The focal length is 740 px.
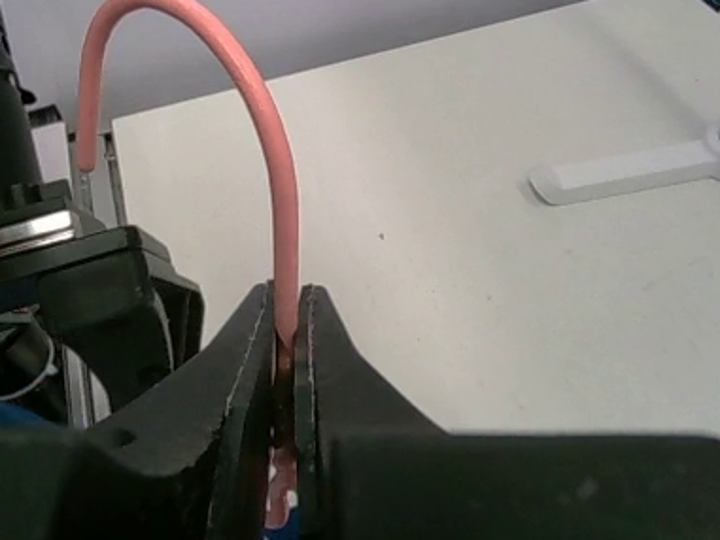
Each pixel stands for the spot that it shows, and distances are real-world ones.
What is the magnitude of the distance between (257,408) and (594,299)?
53.1cm

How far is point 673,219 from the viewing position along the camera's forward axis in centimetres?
62.8

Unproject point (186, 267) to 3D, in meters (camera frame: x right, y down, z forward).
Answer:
(-0.147, -0.003, 0.620)

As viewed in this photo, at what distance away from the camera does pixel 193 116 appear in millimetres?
744

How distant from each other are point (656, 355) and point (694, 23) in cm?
44.1

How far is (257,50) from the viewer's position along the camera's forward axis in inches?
30.76

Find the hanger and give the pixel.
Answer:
(282, 238)

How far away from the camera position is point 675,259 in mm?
603

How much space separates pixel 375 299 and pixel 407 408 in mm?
504

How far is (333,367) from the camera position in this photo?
10.2cm

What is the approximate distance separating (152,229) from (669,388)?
434 mm

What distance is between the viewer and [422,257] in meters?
0.62

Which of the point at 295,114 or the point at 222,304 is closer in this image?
the point at 222,304

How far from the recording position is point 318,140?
71.1 cm

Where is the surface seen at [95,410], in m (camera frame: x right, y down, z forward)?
(-0.196, 0.104, 0.543)

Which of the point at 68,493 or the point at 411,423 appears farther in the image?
the point at 411,423

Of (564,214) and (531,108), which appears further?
(531,108)

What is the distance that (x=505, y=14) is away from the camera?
85.6 cm
